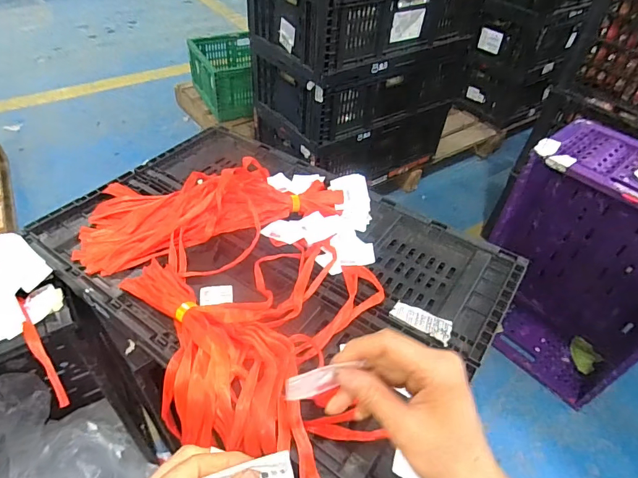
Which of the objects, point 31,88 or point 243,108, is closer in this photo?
point 243,108

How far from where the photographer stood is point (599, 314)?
1138mm

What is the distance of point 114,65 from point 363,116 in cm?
179.3

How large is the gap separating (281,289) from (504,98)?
1563 mm

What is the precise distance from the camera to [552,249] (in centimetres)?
116.7

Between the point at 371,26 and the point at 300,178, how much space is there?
0.59 m

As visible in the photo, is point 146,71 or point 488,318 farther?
point 146,71

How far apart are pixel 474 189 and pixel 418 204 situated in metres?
0.24

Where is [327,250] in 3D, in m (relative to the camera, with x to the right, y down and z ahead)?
(0.012, 0.015, 0.568)

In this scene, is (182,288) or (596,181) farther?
(596,181)

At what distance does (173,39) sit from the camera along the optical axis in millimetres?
2543

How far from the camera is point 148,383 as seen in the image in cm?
51.0

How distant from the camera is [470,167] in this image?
175.9 centimetres

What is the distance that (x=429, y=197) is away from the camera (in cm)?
165.5

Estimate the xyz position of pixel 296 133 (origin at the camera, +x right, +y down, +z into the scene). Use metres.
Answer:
(-0.071, -0.325, 1.281)

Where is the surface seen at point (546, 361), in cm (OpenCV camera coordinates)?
(62.7, 33.9, 118.0)

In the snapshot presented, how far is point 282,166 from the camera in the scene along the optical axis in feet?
2.36

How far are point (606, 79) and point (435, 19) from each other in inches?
17.96

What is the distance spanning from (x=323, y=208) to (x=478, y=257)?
9.03 inches

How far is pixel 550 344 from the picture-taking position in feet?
3.96

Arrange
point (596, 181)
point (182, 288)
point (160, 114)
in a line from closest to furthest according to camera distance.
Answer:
point (182, 288) < point (596, 181) < point (160, 114)

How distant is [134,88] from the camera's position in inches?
84.49

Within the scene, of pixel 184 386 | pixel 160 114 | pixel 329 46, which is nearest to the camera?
pixel 184 386
